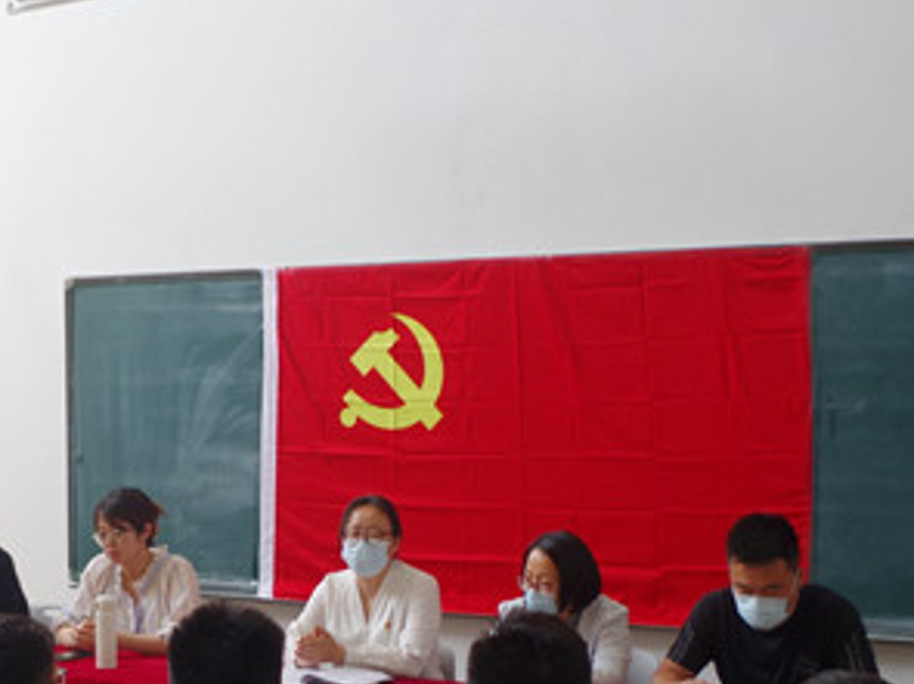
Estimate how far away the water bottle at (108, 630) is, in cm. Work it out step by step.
Edges: (106, 592), (106, 669)
Physical span ≈ 21.1 cm
Apparent span = 669 - 592 = 77 px
Focal length ≈ 1760 px
Distance = focal length * physical span / apparent span = 1760 * 21.1 / 77 = 482.3 cm
